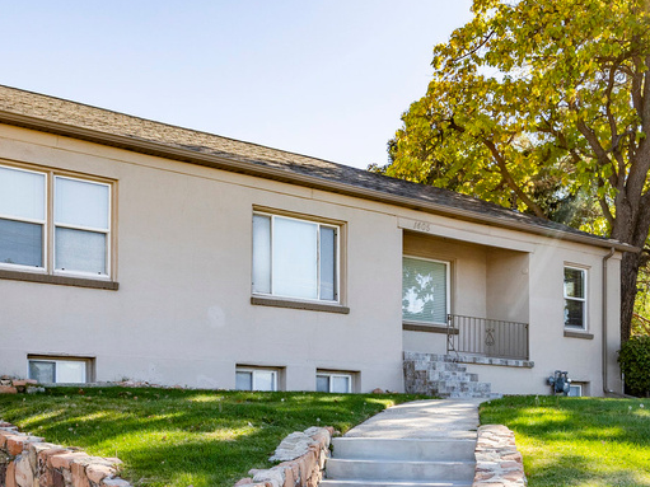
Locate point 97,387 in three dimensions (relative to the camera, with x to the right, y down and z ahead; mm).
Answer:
(-3057, 1934, 11101)

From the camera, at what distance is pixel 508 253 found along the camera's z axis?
17964 millimetres

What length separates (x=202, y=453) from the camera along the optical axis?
21.4 feet

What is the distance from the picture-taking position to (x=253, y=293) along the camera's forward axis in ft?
44.2

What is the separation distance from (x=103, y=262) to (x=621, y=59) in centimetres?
1504

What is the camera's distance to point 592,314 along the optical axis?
18757 mm

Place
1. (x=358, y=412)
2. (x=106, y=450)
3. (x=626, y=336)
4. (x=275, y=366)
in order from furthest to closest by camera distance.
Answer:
(x=626, y=336) → (x=275, y=366) → (x=358, y=412) → (x=106, y=450)

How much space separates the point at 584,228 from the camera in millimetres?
28249

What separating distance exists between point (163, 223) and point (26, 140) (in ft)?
7.25

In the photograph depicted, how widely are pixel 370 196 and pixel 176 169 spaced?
3.81 m

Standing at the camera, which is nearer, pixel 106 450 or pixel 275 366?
pixel 106 450

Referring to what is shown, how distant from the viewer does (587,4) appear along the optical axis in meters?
20.3

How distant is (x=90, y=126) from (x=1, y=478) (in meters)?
5.98

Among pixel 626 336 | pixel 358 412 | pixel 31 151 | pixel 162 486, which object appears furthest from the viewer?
pixel 626 336

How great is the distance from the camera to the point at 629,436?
841 cm

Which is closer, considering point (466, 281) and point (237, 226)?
point (237, 226)

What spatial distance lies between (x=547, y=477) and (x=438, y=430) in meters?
2.38

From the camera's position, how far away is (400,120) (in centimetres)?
2801

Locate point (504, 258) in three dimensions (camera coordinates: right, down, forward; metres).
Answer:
(3.86, 0.35, 18.08)

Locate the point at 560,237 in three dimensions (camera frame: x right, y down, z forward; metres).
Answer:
(5.05, -0.12, 18.04)

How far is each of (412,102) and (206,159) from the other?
1271 cm

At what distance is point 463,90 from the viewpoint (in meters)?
23.4
